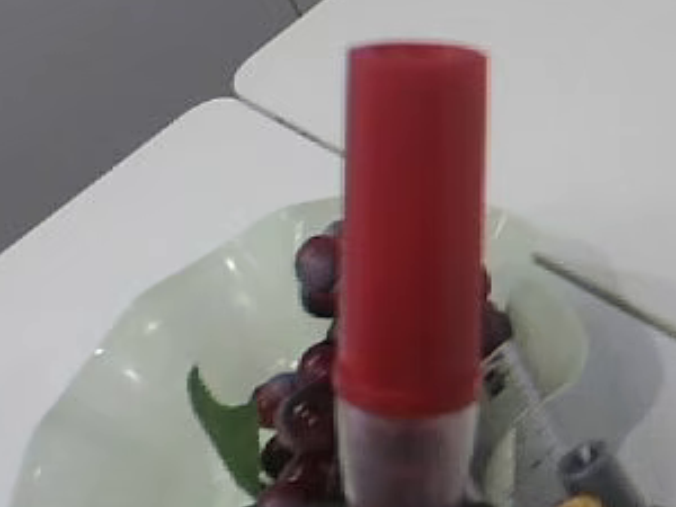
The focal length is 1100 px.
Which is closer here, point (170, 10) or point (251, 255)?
point (251, 255)

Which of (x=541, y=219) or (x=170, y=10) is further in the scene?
(x=170, y=10)

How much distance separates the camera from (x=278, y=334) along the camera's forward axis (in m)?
0.483

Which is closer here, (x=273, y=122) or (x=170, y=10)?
(x=273, y=122)

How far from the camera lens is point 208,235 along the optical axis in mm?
615

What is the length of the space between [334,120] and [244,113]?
79mm

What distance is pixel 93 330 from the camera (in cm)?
59.5

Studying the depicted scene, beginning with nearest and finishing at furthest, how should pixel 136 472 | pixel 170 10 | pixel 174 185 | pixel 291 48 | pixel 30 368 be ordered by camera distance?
pixel 136 472, pixel 30 368, pixel 174 185, pixel 291 48, pixel 170 10

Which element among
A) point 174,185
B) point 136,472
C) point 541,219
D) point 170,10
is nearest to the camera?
point 136,472

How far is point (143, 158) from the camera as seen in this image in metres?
0.722

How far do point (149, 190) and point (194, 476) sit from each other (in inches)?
10.48

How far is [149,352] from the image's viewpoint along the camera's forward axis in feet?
1.567

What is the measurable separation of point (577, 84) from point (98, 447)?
300mm

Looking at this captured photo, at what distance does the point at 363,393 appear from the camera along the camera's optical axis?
9.8cm

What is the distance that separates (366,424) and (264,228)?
1.283 ft

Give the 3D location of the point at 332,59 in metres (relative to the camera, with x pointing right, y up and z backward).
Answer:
(-0.003, 0.124, -0.716)

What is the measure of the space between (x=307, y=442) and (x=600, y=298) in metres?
0.171

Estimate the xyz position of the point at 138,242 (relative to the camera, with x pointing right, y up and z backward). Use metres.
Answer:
(-0.114, 0.006, -0.643)

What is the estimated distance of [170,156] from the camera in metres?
0.707

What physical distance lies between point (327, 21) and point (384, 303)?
68.4 cm

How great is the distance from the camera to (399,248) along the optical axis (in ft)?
0.308

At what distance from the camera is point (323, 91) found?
689mm

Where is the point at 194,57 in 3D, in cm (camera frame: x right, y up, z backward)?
(-14.6, 20.1, -115.9)
